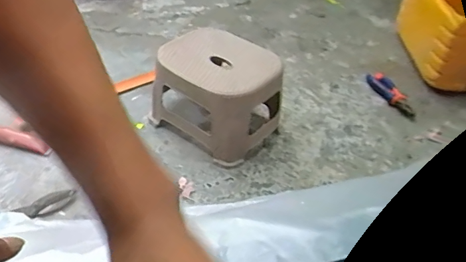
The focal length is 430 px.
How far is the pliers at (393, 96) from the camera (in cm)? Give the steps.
Edge pixels: (367, 74), (414, 117)
Real size parallel to the image plane ~ 18.0 cm
Apparent size = sqrt((414 - 367)**2 + (117 - 74)**2) = 64 px
Distance from the camera = focal length * real size / apparent size = 430 * 18.0 / 64 = 120.9 cm
